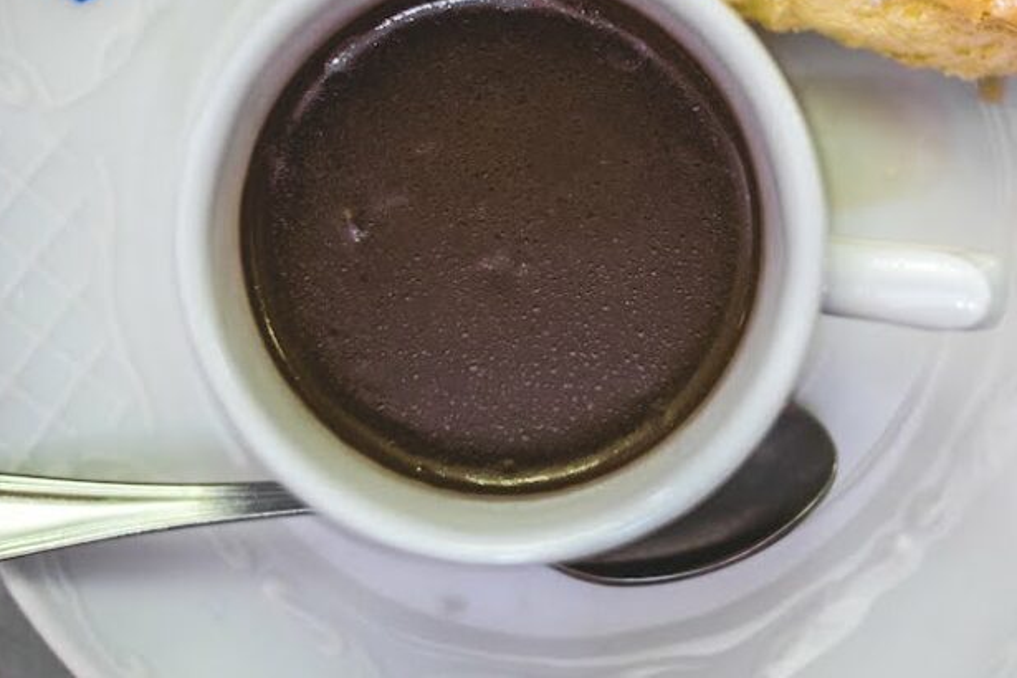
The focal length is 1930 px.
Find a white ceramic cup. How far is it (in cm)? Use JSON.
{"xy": [764, 338], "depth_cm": 23.6}
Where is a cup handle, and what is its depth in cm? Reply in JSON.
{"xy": [913, 283], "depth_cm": 22.4}
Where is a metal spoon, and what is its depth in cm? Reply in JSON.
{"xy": [95, 515], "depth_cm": 25.5}
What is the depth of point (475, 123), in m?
0.250
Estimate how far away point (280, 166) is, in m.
0.249
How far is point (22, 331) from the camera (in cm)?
26.2
